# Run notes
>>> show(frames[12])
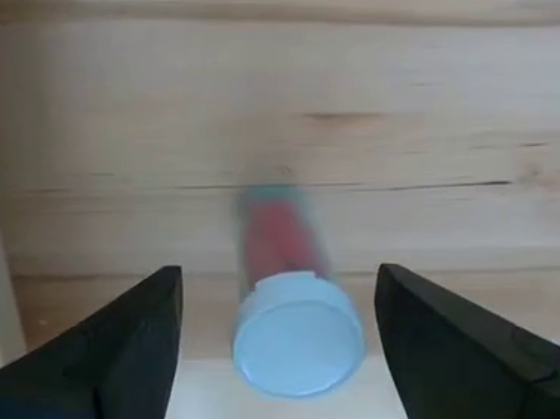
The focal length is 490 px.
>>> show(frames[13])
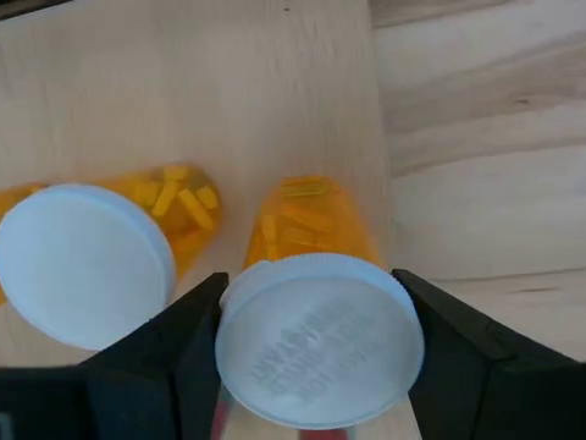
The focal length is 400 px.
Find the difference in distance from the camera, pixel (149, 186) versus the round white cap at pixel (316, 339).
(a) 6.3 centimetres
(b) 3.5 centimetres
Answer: a
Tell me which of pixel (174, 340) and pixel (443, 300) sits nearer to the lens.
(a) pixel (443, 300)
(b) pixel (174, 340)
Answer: b
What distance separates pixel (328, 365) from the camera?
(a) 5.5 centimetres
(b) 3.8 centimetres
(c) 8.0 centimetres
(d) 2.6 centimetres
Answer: c
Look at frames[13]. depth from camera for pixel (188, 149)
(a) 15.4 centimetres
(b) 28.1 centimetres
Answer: a
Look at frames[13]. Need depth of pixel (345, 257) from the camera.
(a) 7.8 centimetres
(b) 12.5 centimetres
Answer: a
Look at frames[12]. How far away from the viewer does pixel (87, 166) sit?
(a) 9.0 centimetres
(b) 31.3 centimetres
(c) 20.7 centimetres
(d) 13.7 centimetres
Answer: d
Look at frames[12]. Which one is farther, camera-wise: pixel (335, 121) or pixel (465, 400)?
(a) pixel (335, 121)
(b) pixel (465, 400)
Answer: a
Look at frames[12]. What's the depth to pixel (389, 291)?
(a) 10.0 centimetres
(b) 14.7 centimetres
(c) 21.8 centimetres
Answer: a
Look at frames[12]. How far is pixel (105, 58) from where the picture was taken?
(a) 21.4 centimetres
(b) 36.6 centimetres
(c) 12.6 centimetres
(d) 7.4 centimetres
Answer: c
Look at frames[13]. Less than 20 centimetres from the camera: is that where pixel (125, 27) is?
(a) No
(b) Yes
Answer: b
